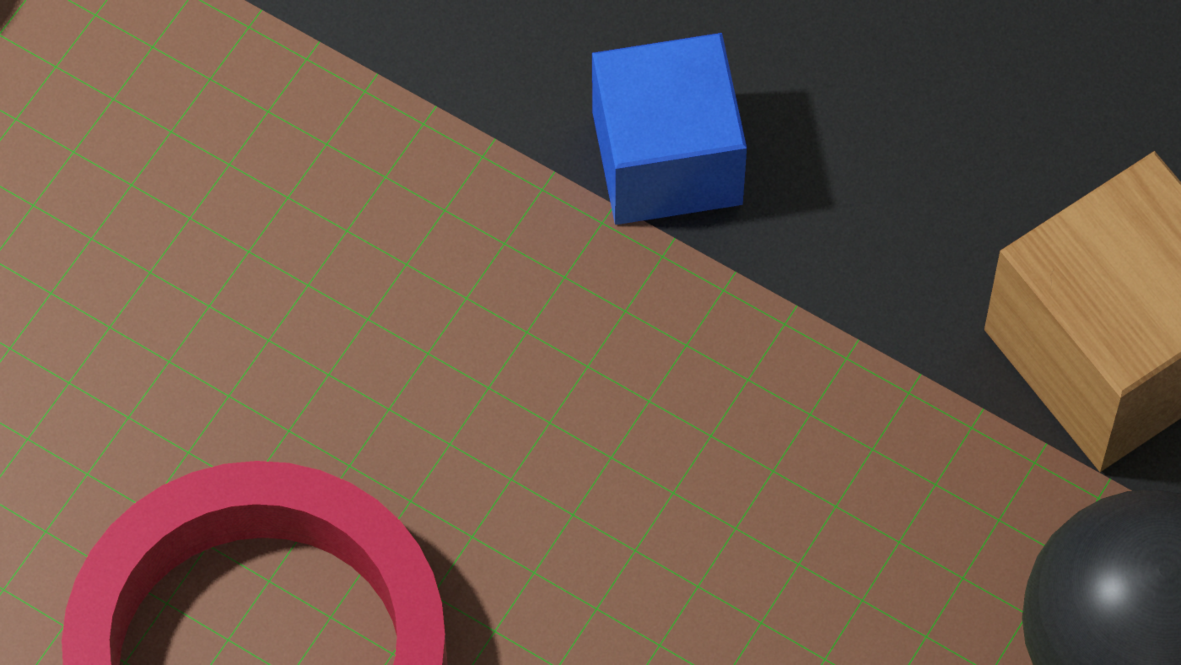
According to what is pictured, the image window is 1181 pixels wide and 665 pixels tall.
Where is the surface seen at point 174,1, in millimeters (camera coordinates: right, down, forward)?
(-121, -96, 1222)

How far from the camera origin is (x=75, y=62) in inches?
47.78

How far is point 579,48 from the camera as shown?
47.89 inches

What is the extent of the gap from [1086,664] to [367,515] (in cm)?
19.6

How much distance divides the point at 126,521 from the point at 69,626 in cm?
3.3

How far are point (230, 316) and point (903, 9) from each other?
0.21 m

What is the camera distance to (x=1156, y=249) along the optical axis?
1.13 m

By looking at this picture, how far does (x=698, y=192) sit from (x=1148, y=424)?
0.14 metres

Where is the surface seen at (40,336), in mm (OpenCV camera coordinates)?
(-153, 1, 1177)

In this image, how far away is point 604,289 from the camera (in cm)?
118.3

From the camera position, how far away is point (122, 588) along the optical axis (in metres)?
1.12

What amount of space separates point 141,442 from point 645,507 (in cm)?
14.0

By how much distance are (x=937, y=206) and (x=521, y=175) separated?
0.12 metres

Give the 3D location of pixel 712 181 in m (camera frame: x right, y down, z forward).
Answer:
(0.034, -0.042, 1.177)

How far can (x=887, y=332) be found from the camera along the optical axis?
1.18 m

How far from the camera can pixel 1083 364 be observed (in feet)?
3.68

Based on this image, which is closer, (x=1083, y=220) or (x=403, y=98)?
(x=1083, y=220)

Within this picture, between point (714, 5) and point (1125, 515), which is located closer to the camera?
point (1125, 515)

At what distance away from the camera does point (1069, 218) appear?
1134 millimetres

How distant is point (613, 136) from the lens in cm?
116.2
